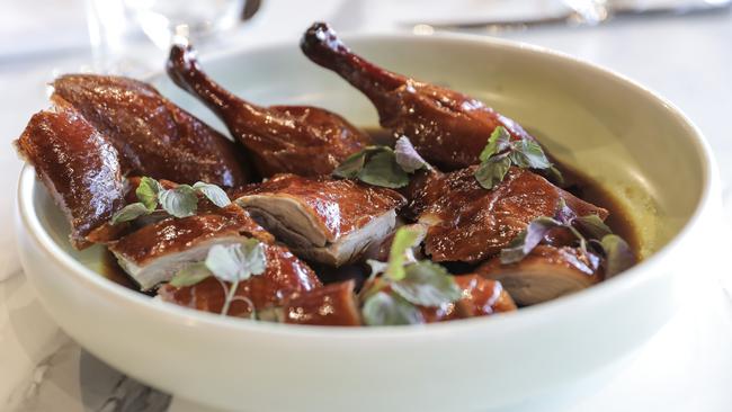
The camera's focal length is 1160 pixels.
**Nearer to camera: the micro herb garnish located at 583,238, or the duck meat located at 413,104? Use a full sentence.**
Depth-wise, of the micro herb garnish located at 583,238 and the duck meat located at 413,104, the nearer is the micro herb garnish.

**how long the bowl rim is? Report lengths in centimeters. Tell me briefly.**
Measured end to end, the bowl rim is approximately 22.0cm.

